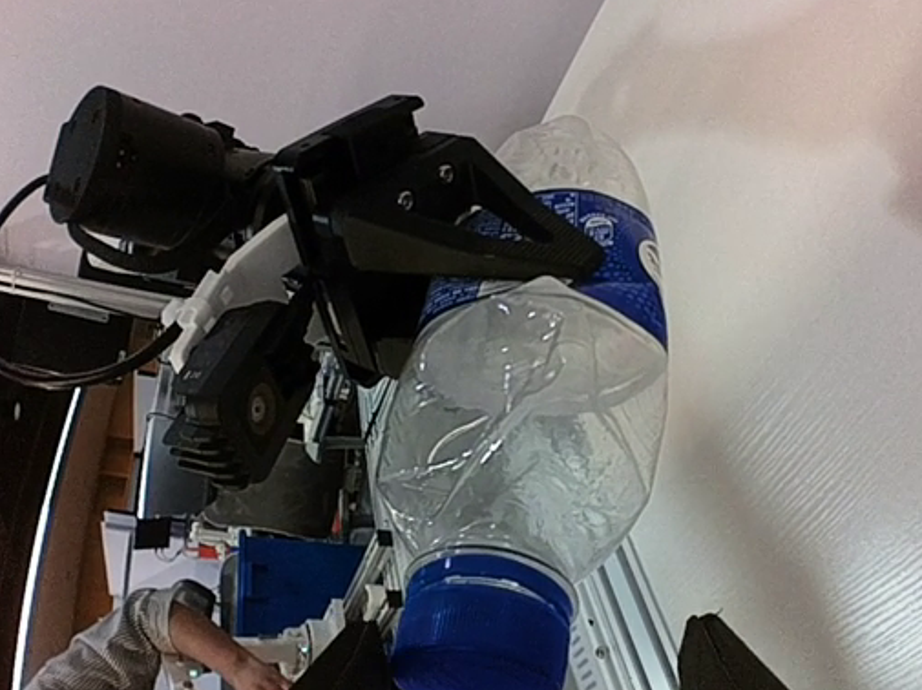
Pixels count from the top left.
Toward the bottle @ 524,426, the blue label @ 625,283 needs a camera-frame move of 30 millimeters to the left, 34 millimeters down and 50 millimeters back.
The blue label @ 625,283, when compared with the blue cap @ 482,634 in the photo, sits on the right.
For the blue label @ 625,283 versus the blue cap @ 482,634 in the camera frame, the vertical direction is up.
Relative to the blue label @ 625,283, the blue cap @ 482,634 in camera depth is closer.
